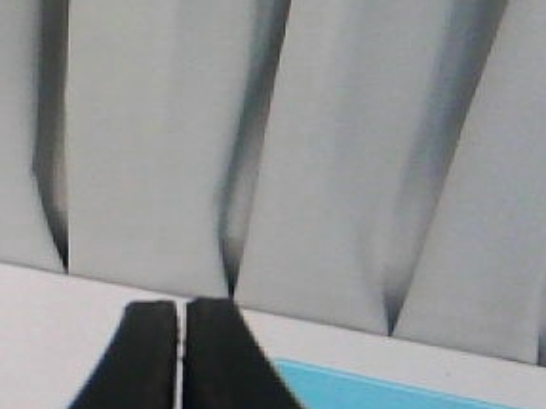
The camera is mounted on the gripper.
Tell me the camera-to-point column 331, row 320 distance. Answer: Depth: 0.694 meters.
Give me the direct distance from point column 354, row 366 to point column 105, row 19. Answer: It comes to 0.304 meters.
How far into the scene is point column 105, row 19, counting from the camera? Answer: That's 0.529 meters.
